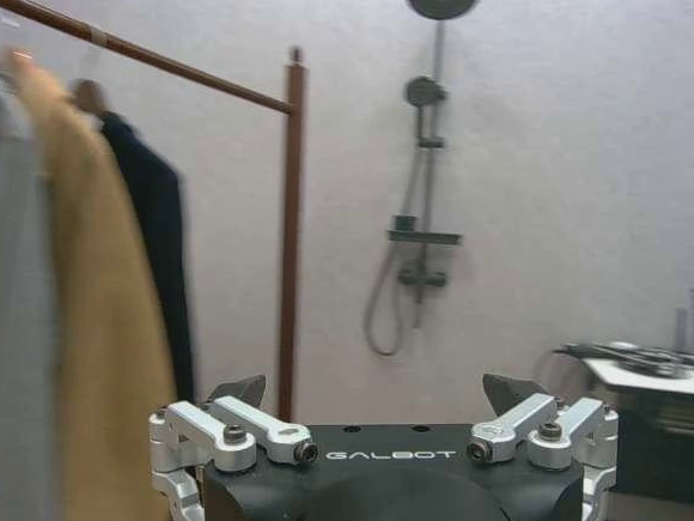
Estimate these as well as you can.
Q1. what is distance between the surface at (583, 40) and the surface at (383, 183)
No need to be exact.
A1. 0.9 m

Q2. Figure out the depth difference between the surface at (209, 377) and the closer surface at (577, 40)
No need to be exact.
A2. 0.4 m

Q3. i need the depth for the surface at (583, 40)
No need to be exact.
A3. 1.7 m

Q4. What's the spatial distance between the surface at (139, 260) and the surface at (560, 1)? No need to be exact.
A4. 1.8 m

